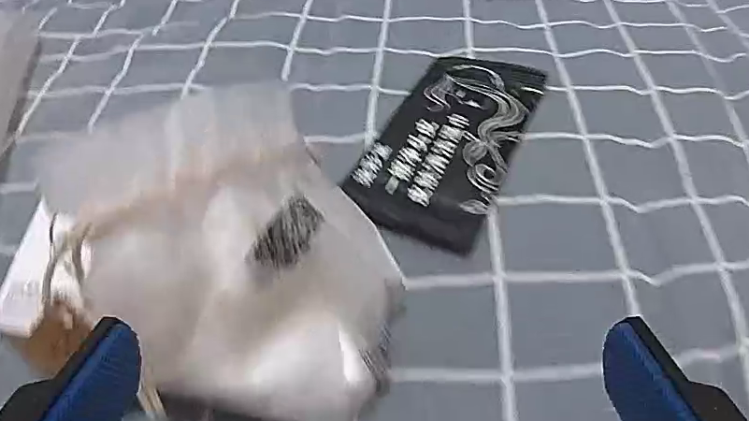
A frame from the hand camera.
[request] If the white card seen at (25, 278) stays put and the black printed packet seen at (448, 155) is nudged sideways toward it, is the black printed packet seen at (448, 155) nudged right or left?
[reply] left
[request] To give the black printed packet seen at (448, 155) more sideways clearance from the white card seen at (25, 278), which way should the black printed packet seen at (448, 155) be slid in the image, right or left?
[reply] right
